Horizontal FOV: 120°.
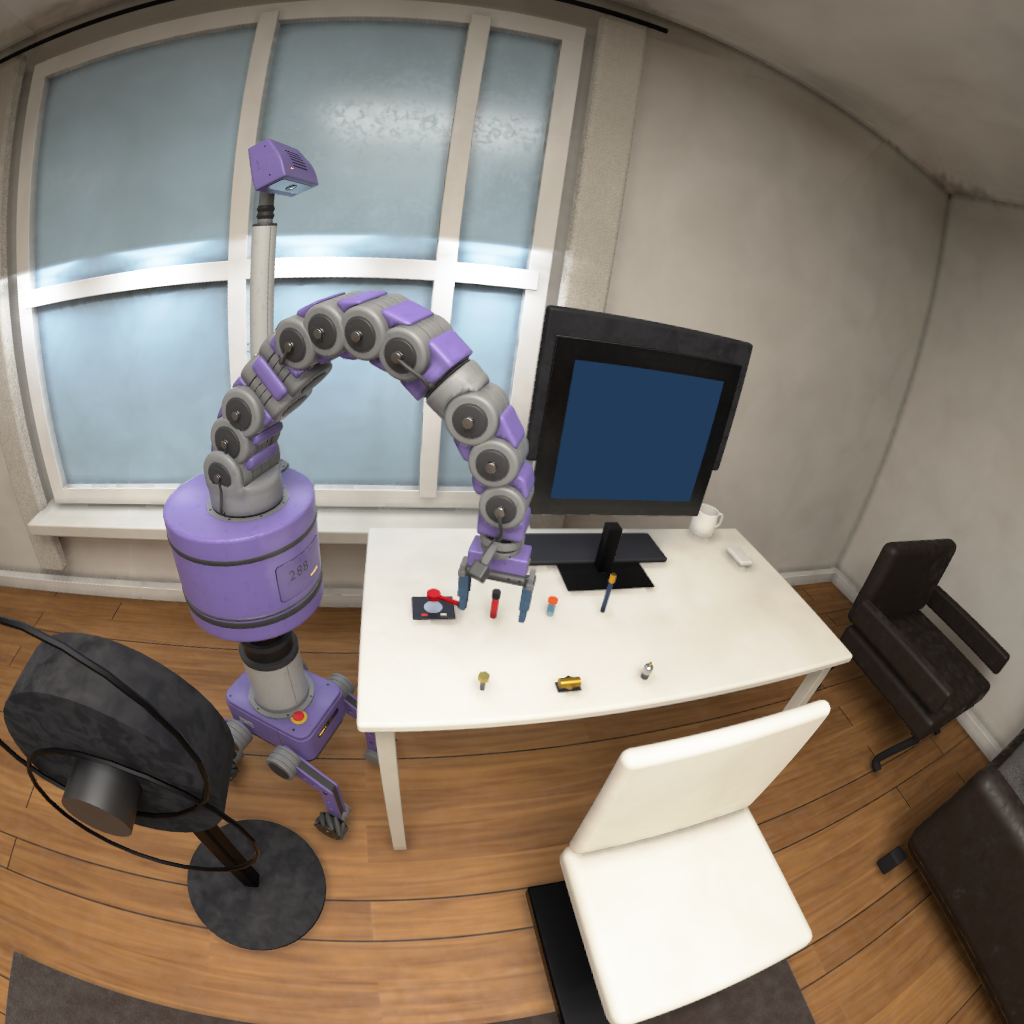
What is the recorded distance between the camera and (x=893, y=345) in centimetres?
206.3

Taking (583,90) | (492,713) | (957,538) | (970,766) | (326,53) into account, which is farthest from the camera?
(957,538)

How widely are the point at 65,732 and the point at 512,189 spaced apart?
6.021 feet

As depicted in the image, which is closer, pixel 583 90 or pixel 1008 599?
pixel 583 90

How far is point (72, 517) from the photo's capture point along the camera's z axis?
4.885 ft

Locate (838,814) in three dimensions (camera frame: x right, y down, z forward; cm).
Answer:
(128.0, 118.6, 135.2)

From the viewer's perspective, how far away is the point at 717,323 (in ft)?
6.069

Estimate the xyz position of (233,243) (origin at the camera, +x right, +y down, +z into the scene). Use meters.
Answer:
(-0.926, -0.892, 1.268)

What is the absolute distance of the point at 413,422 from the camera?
1.787 metres

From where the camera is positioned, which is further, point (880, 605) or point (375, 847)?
point (880, 605)

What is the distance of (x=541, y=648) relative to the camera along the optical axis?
106.1cm

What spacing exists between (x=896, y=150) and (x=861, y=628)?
96.08 inches

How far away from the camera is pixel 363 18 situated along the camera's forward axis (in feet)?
3.164

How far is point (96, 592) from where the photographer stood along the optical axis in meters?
1.813

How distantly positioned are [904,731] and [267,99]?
375.6 cm

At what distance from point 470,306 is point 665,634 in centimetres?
124.3

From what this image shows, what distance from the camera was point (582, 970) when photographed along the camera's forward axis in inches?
34.77

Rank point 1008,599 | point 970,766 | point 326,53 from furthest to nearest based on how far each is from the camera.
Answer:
point 1008,599, point 970,766, point 326,53

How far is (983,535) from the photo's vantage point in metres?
1.746

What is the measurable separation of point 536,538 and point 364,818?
3.447ft

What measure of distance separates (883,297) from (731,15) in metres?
1.647

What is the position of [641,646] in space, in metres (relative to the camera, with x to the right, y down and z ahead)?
(0.307, 0.318, 1.099)

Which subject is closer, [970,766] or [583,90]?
[583,90]
